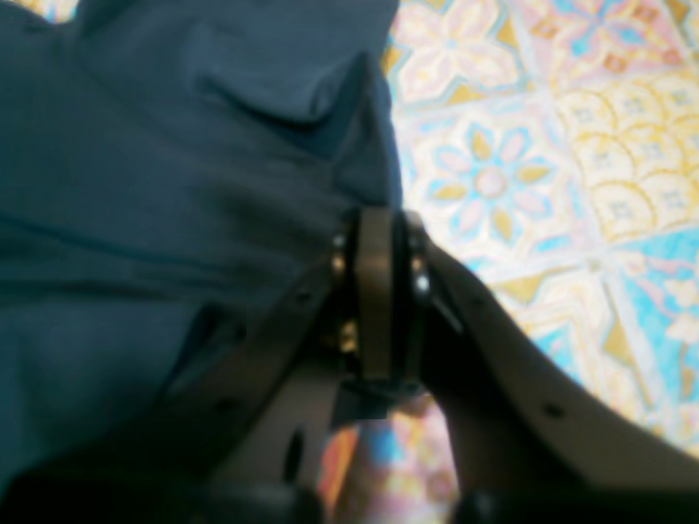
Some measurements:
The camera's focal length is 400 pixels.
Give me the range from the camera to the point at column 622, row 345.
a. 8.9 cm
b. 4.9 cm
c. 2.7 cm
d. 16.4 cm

d

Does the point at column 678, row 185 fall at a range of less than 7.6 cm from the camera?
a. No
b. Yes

a

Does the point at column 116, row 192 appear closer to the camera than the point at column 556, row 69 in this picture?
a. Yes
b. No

a

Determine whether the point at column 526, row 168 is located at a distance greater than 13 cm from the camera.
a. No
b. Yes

b

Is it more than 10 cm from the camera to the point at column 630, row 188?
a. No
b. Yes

b

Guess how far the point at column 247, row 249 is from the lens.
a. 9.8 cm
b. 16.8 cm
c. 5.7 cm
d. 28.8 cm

b

